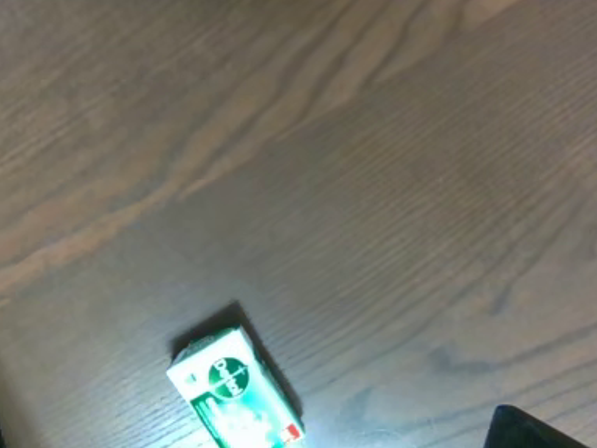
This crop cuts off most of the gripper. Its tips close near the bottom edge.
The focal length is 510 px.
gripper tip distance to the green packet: 237mm.
